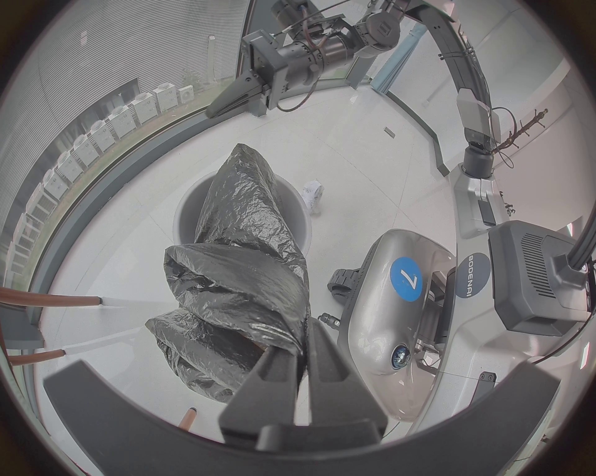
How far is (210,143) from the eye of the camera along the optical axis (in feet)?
1.759

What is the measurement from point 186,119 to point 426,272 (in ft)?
3.162

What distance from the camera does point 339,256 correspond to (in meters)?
0.550

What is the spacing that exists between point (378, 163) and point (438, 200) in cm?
70.1

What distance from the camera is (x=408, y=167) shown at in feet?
3.256

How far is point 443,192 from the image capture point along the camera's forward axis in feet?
3.729

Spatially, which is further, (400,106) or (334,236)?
(400,106)

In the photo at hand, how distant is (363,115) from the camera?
3.470ft

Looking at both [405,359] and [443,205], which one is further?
[443,205]

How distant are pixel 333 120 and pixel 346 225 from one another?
73.0cm

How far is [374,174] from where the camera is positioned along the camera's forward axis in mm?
787

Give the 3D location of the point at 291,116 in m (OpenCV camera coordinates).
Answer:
(-0.033, -0.656, 0.737)

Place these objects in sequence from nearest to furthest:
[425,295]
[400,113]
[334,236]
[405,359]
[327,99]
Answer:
[405,359] → [425,295] → [334,236] → [327,99] → [400,113]

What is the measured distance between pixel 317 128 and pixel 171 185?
74.7cm

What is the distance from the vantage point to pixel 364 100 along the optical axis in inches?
48.94

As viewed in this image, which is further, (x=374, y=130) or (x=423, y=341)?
(x=374, y=130)

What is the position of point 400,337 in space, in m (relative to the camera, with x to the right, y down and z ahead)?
(0.196, 0.188, 0.247)

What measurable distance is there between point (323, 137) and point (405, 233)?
0.655 metres

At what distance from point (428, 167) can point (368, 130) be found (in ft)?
2.584

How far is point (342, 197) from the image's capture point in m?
0.645

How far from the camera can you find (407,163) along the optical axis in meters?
1.016

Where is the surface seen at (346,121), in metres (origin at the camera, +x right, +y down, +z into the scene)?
(0.326, -0.788, 0.909)

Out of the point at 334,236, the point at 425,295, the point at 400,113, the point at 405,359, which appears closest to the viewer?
the point at 405,359
